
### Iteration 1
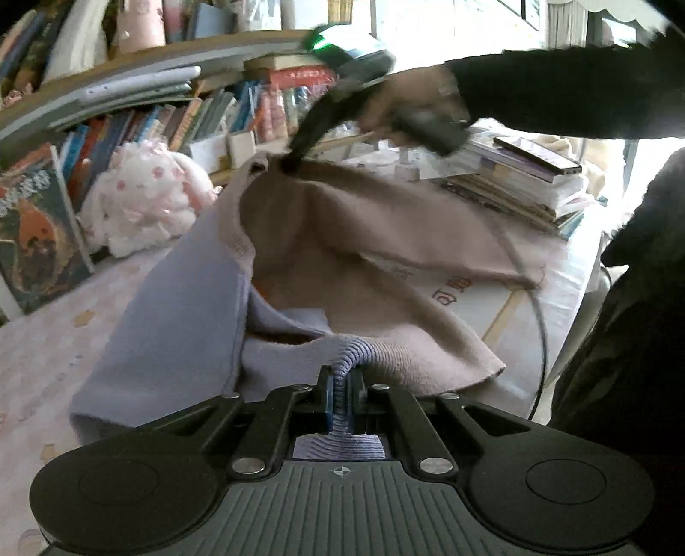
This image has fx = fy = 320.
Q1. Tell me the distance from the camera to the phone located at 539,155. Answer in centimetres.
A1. about 40.4 centimetres

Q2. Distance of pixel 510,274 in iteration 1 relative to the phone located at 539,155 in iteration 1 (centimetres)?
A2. about 22.9 centimetres

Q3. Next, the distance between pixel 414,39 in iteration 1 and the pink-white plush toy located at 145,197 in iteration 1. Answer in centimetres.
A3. about 128.7 centimetres


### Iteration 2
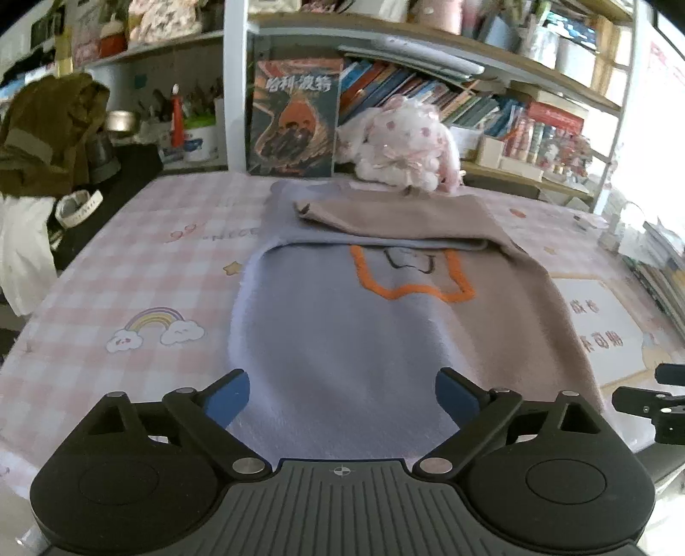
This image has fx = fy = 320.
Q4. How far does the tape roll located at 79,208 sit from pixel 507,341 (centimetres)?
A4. about 62.8 centimetres

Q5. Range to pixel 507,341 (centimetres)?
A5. about 28.4 centimetres

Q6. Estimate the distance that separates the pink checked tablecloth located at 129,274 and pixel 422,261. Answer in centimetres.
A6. about 35.9 centimetres

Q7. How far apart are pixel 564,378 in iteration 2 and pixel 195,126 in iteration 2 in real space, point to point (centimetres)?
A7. about 77.1 centimetres

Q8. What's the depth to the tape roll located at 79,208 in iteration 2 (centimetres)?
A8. about 37.7 centimetres

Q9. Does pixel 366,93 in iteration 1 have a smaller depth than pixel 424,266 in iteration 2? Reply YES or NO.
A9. YES

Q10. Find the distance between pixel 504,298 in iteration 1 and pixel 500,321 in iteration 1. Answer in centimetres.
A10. about 4.0 centimetres

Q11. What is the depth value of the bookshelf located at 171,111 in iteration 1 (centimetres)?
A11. about 49.2 centimetres

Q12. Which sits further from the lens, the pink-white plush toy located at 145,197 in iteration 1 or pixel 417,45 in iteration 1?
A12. pixel 417,45 in iteration 1

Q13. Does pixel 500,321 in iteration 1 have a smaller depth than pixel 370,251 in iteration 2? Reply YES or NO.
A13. YES

